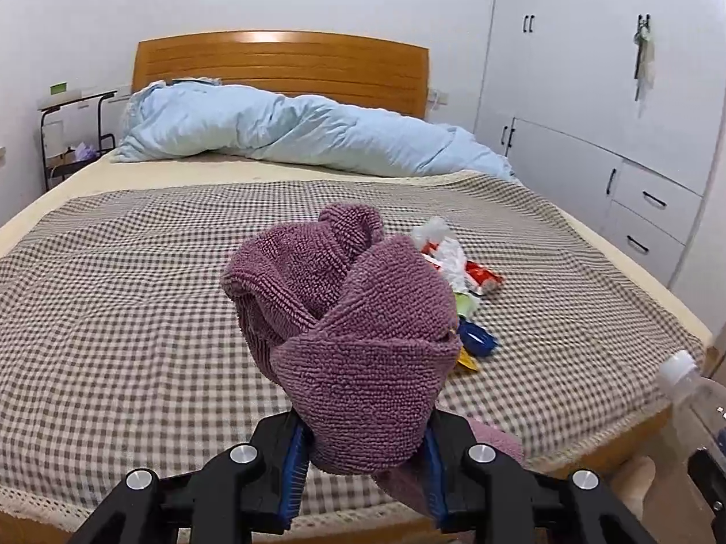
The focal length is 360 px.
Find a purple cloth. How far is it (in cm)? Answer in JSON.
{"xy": [347, 319], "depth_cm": 9.6}
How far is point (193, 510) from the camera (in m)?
0.058
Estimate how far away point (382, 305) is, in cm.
9.8
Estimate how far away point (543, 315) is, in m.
0.498
